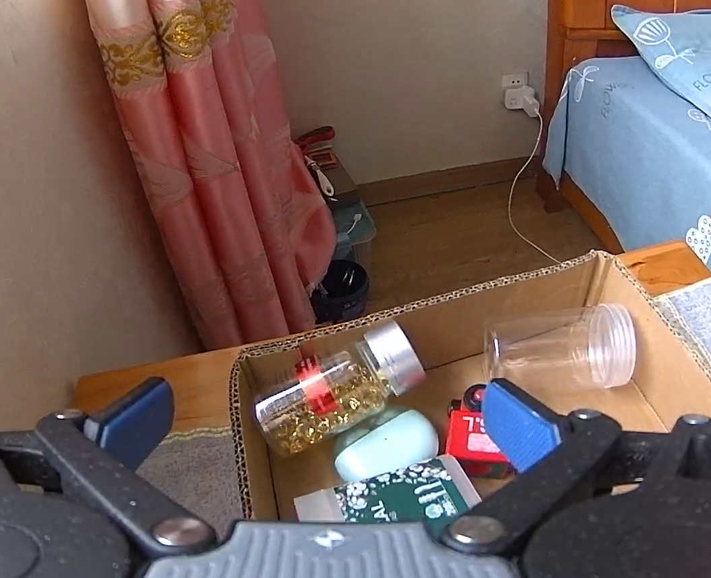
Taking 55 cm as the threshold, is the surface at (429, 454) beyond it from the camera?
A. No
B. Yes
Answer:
A. No
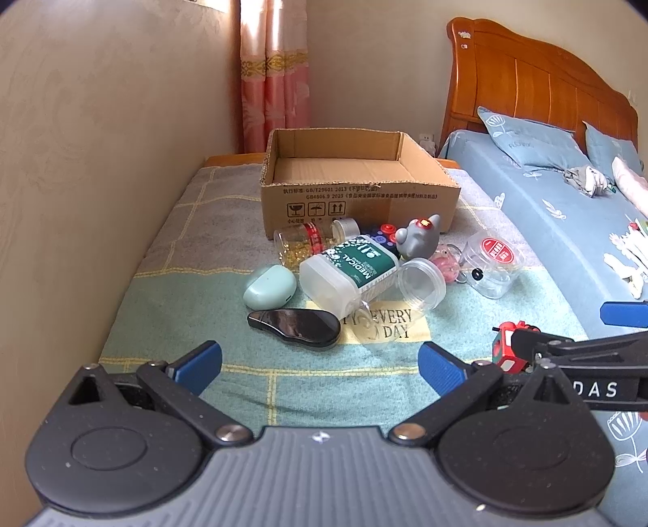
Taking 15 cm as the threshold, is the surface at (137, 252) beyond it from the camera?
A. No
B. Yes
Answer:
B. Yes
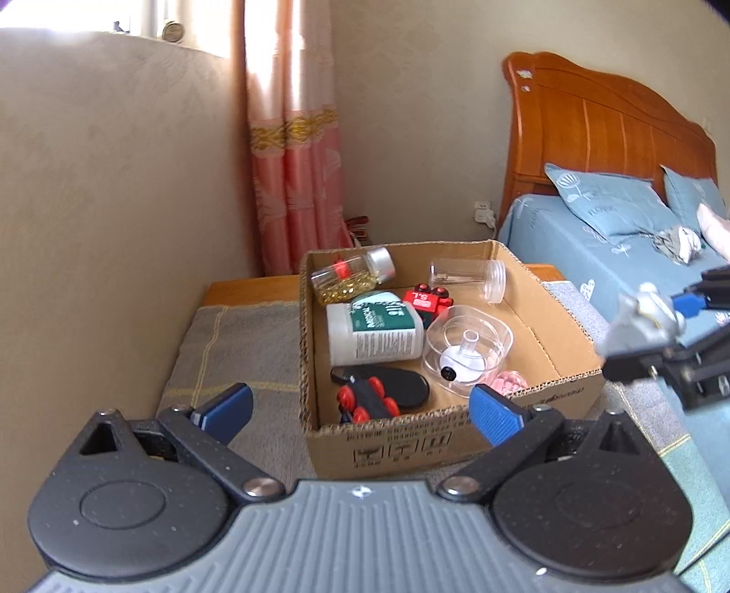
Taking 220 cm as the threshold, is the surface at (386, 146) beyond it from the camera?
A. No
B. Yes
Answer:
A. No
